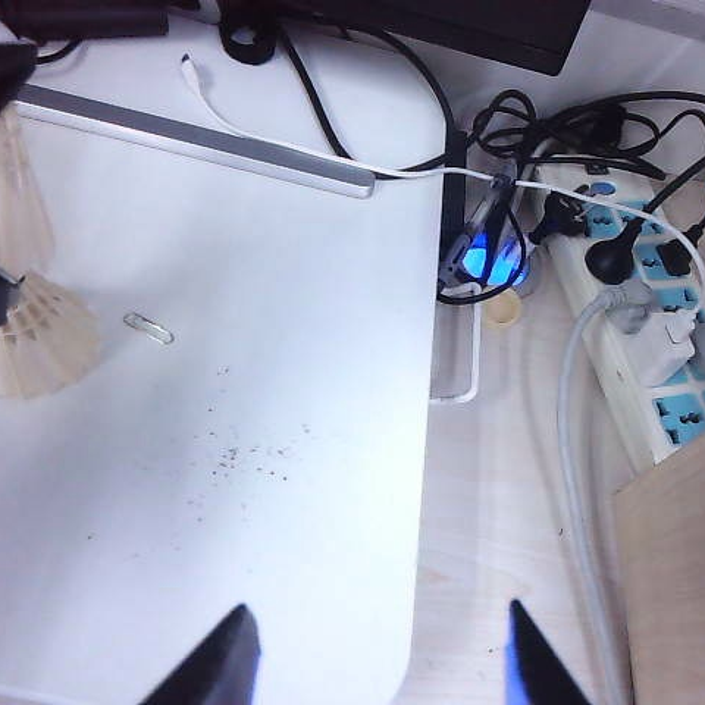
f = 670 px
Operator: In which lateral direction, left or right, does the shuttlecock located at x=47, y=344 sit relative to the gripper? Tell me briefly.
Robot: Aligning the TCP with the shuttlecock located at x=47, y=344 requires a shift to the left.
Operator: How far back from the lens is the shuttlecock located at x=47, y=344? Tell me briefly.
Robot: The estimated depth of the shuttlecock located at x=47, y=344 from the camera is 310mm.
